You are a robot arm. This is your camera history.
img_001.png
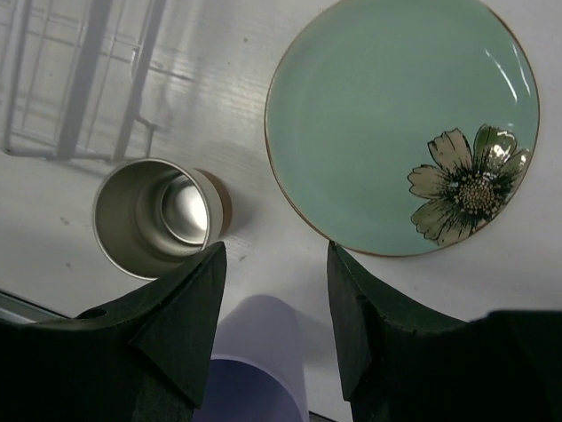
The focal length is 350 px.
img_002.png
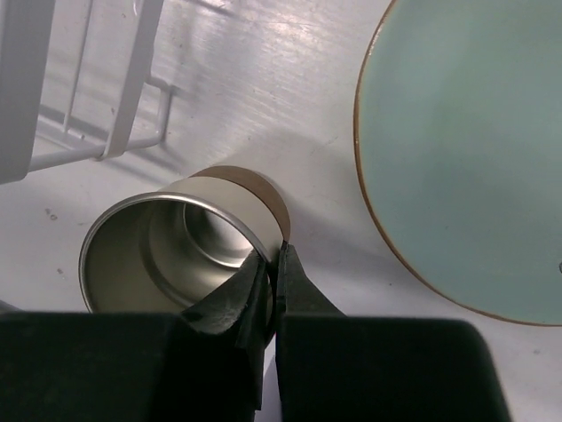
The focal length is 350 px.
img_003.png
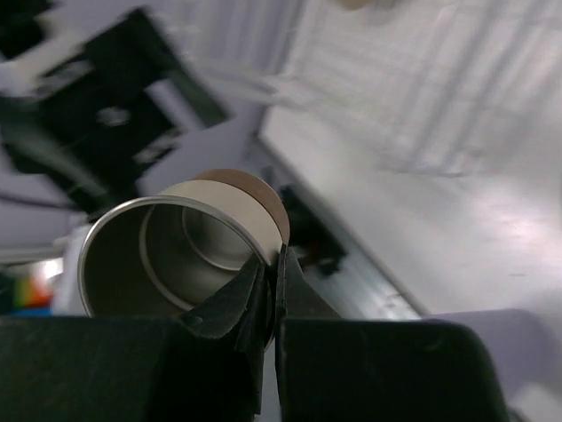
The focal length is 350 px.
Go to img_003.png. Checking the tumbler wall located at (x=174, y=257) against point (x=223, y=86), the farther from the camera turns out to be point (x=223, y=86).
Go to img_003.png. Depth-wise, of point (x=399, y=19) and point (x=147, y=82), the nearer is point (x=147, y=82).
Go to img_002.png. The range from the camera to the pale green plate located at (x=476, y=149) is 169 millimeters.
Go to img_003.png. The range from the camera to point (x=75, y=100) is 260 millimeters.
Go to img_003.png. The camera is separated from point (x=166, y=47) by 260 millimeters.
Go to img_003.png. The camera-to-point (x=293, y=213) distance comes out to 619 millimeters.
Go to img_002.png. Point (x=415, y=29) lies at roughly 153 millimeters from the camera.
